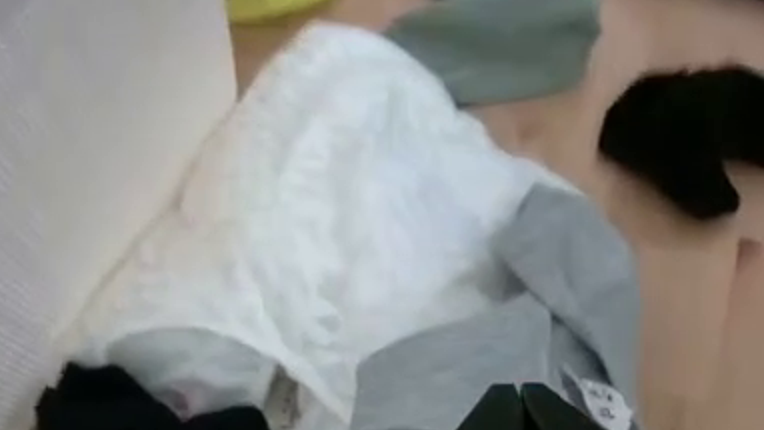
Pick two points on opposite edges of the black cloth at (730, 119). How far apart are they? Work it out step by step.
Real span ≈ 10.5 cm
Edges: (674, 201), (762, 75)
Span in pixels = √((762 - 674)² + (201 - 75)²) = 154 px
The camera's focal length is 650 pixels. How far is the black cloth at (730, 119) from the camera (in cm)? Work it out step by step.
Distance from the camera = focal length · real span / span in pixels = 650 · 10.5 / 154 = 44.3 cm
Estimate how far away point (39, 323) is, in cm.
32.1
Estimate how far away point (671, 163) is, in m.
0.460
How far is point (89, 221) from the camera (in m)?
0.331
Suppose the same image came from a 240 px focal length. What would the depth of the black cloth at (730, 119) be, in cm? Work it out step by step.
Distance from the camera = focal length · real span / span in pixels = 240 · 10.5 / 154 = 16.4 cm
